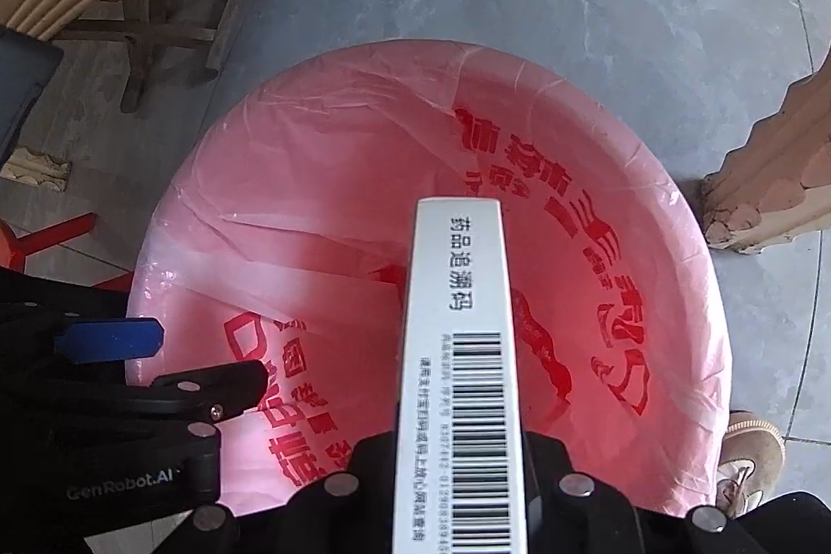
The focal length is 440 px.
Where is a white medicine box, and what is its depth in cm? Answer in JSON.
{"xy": [456, 404], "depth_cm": 6.7}
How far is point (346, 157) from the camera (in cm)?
21.1
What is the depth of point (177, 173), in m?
0.17
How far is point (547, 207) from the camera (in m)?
0.22
